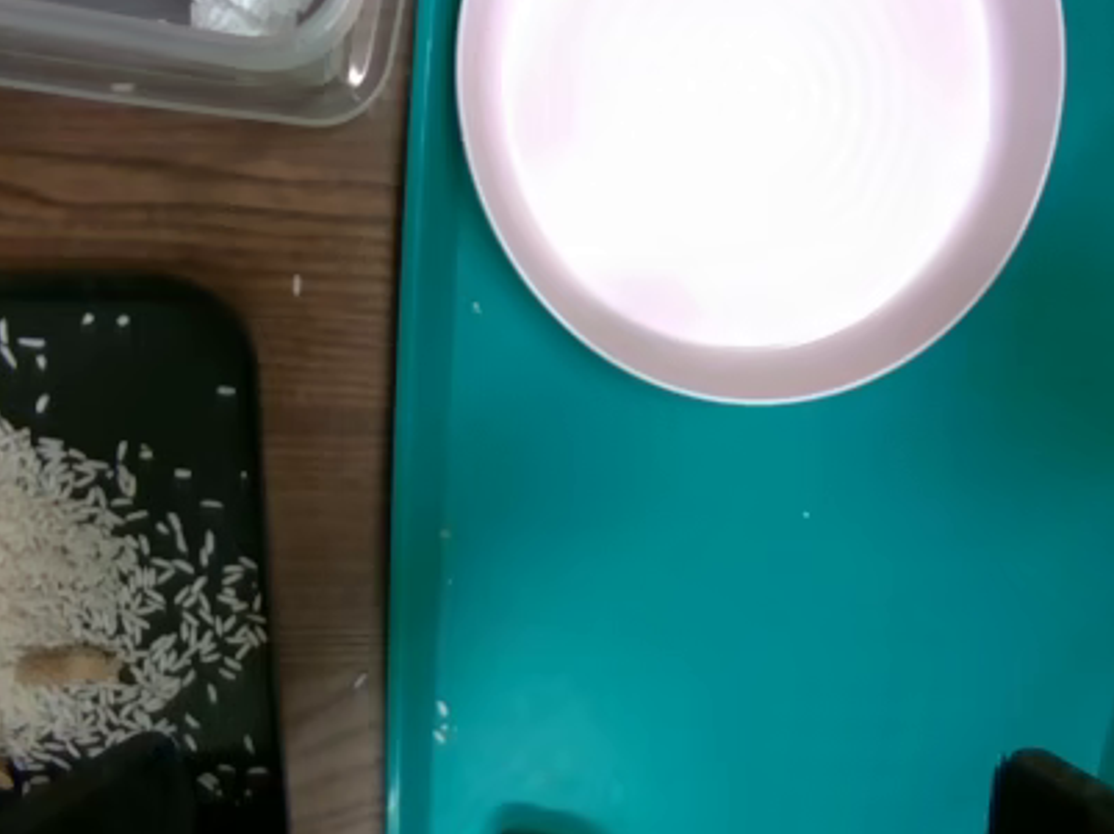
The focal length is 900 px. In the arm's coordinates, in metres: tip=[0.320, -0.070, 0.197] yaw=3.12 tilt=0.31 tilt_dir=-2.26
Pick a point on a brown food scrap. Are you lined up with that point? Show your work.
Brown food scrap: pixel (70, 666)
Going straight down, the gripper lands at: (465, 439)
Error right in the image ≈ -0.123 m
Error up in the image ≈ -0.069 m
Image right, in the arm's axes = (cos(yaw), sin(yaw)) = (cos(3.12), sin(3.12)) = (-1.000, 0.022)
Image up, in the arm's axes = (-sin(yaw), cos(yaw)) = (-0.022, -1.000)
Move = error right · image right + error up · image up = -0.123 · (-1.000, 0.022) + (-0.069) · (-0.022, -1.000) = (0.125, 0.066) m
Target = tip + move = (0.320, -0.070) + (0.125, 0.066) = (0.445, -0.004) m
Length of the move = √(0.125² + 0.066²) = 0.141 m
Lined up (within 0.02 m)? 0.141 ≥ 0.02, so no
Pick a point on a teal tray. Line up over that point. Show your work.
Teal tray: pixel (752, 610)
Going straight down, the gripper lands at: (465, 439)
Error right in the image ≈ 0.100 m
Error up in the image ≈ -0.064 m
Image right, in the arm's axes = (cos(yaw), sin(yaw)) = (cos(3.12), sin(3.12)) = (-1.000, 0.022)
Image up, in the arm's axes = (-sin(yaw), cos(yaw)) = (-0.022, -1.000)
Move = error right · image right + error up · image up = 0.100 · (-1.000, 0.022) + (-0.064) · (-0.022, -1.000) = (-0.099, 0.066) m
Target = tip + move = (0.320, -0.070) + (-0.099, 0.066) = (0.221, -0.004) m
Length of the move = √((-0.099)² + 0.066²) = 0.119 m
Lined up already (within 0.02 m)? 0.119 ≥ 0.02, so no
